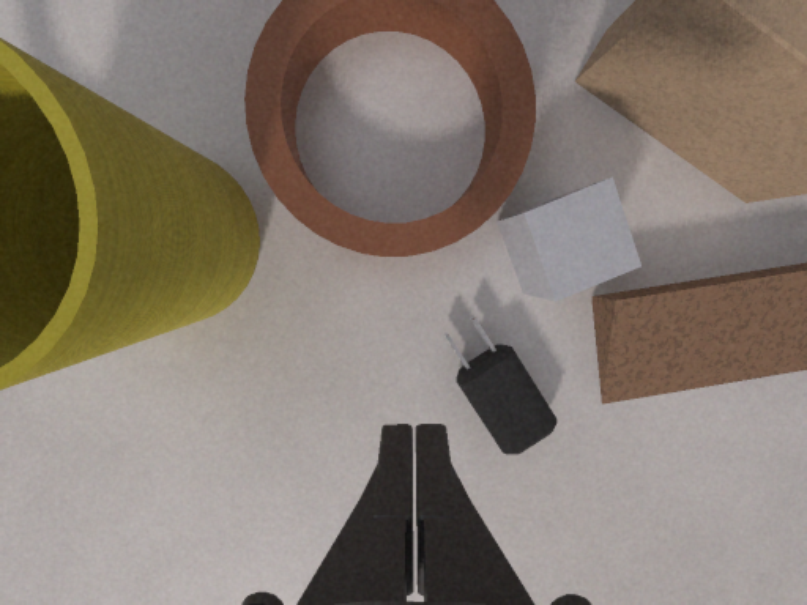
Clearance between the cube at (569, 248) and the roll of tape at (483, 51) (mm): 6
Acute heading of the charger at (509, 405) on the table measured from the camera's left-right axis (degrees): 57
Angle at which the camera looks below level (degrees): 83
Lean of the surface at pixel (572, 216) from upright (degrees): 90
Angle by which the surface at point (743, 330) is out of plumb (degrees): 69
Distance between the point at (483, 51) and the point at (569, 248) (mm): 75
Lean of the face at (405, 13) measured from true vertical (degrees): 0
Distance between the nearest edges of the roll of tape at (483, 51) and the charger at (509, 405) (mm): 31
